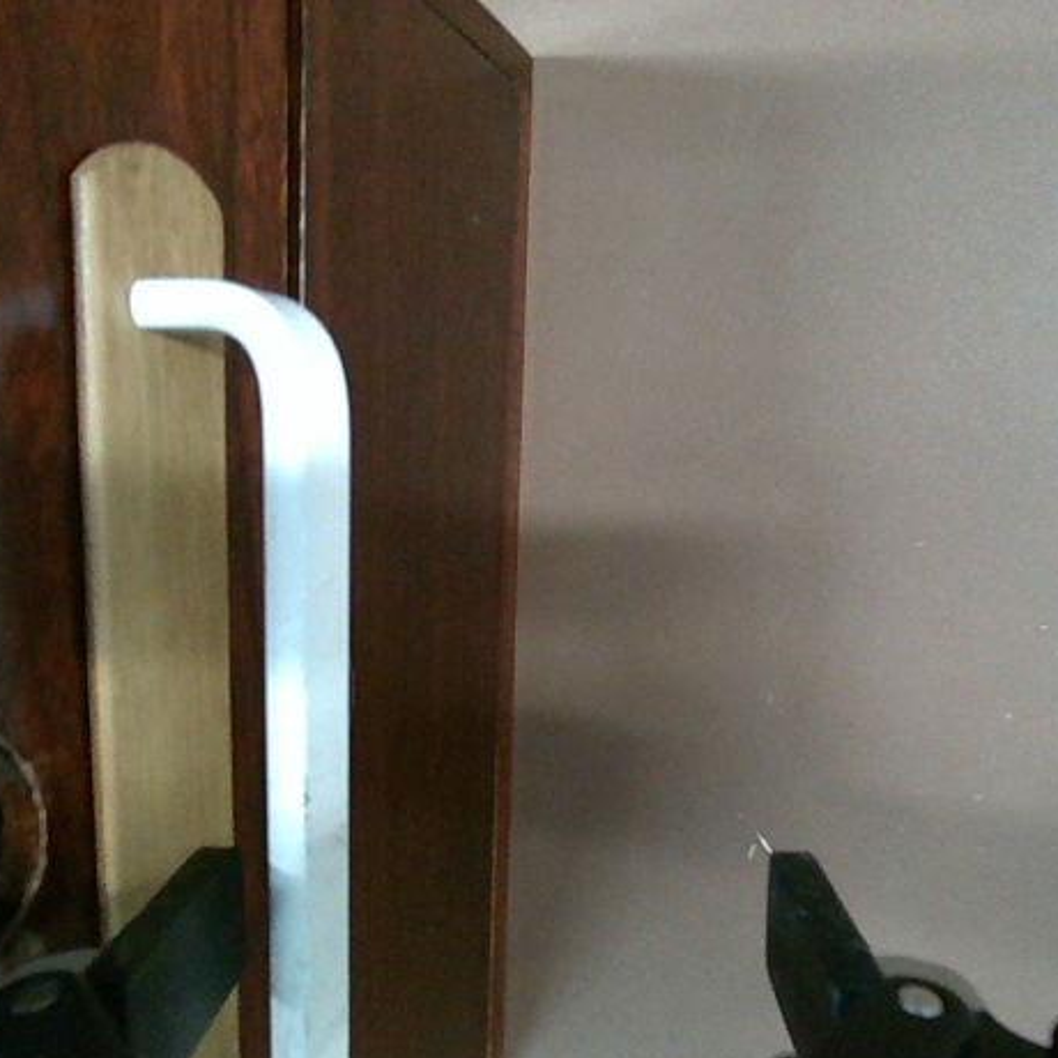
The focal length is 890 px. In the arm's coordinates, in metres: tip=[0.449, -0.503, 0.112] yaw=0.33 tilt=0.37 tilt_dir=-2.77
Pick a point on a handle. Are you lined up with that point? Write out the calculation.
Handle: at (290, 350)
Going straight down, the gripper lands at: (674, 719)
Error right in the image: about -0.017 m
Error up in the image: about 0.097 m
Image right, in the arm's axes = (cos(yaw), sin(yaw)) = (cos(0.33), sin(0.33)) = (0.946, 0.324)
Image up, in the arm's axes = (-sin(yaw), cos(yaw)) = (-0.324, 0.946)
Move = error right * image right + error up * image up = -0.017 * (0.946, 0.324) + 0.097 * (-0.324, 0.946) = (-0.048, 0.086) m
Target = tip + move = (0.449, -0.503) + (-0.048, 0.086) = (0.401, -0.417) m
Distance to move = sqrt((-0.048)^2 + 0.086^2) = 0.098 m
Lined up (within 0.02 m)? 0.098 >= 0.02, so no
